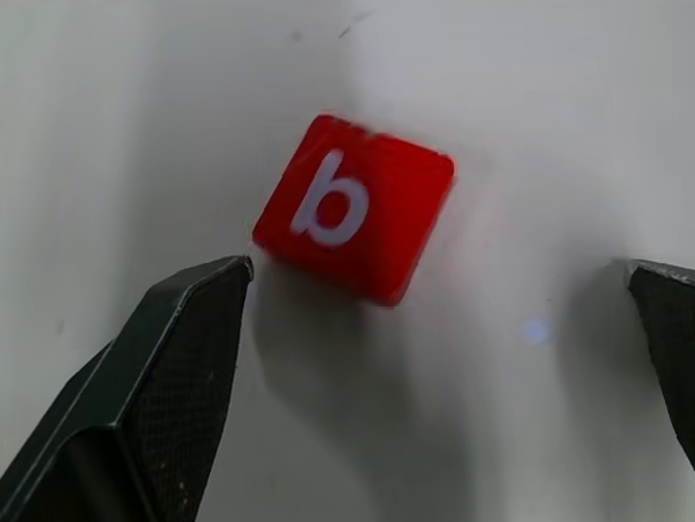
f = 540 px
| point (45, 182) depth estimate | 13.4 centimetres. |
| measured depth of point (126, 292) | 12.3 centimetres. |
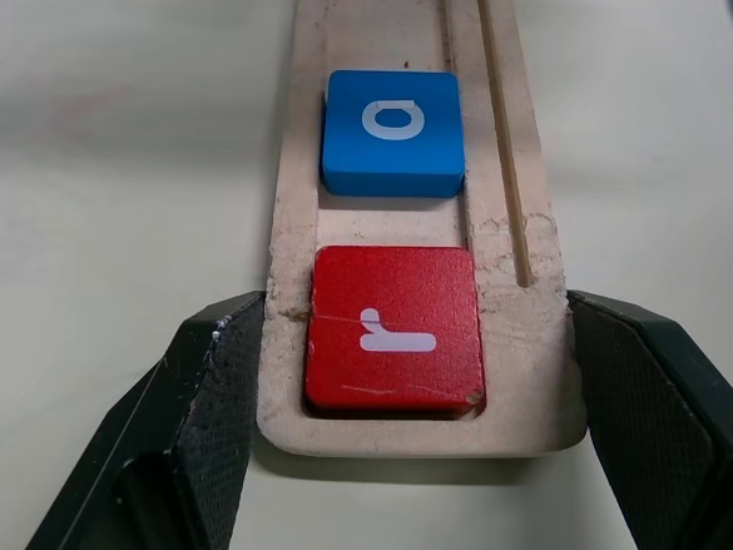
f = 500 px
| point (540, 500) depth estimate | 9.7 centimetres. |
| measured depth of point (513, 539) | 9.4 centimetres. |
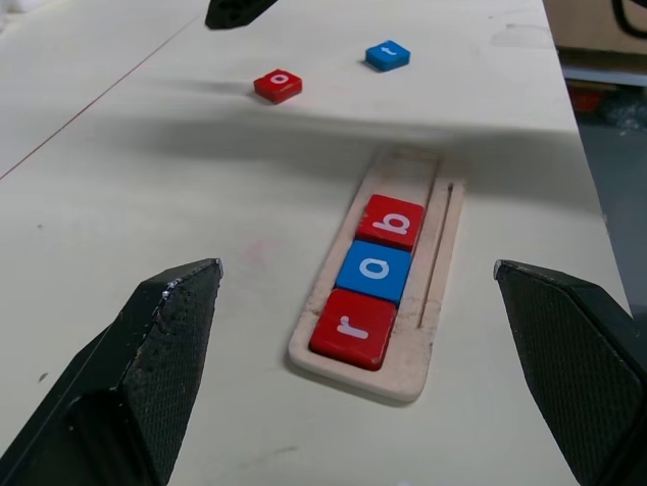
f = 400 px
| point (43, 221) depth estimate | 25.5 centimetres. |
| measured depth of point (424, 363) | 18.0 centimetres. |
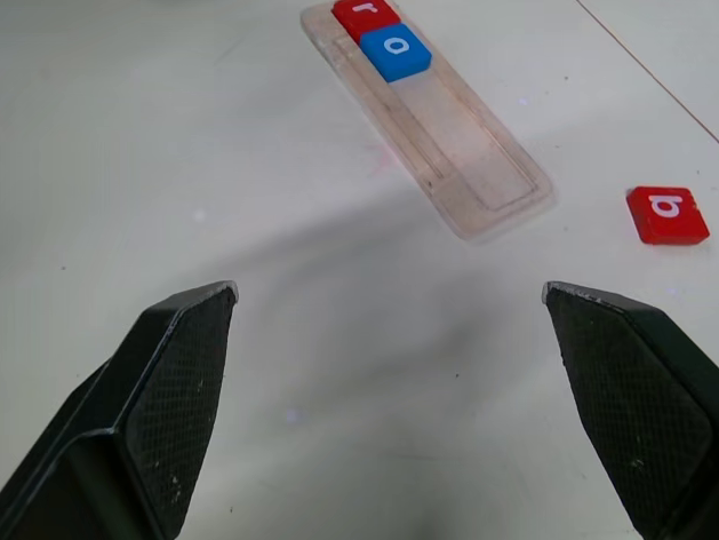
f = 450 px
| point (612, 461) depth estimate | 7.9 centimetres. |
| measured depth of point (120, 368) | 6.2 centimetres. |
